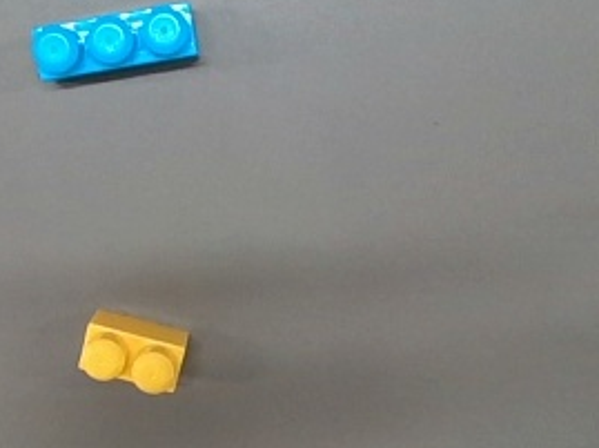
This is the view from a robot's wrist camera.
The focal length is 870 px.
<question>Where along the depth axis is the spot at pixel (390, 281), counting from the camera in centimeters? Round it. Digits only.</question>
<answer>57</answer>
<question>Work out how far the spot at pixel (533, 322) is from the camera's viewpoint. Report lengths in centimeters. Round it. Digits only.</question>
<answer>58</answer>
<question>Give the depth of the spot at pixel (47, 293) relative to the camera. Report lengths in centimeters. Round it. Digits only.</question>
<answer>55</answer>
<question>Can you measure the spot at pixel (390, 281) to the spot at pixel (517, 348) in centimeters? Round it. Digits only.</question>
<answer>10</answer>
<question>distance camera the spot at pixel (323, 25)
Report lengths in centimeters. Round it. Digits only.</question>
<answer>54</answer>
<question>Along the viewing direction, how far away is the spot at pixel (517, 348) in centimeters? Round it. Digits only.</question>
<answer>58</answer>
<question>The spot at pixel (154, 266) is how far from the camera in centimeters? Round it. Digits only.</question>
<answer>55</answer>
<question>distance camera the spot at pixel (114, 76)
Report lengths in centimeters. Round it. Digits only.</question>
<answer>53</answer>
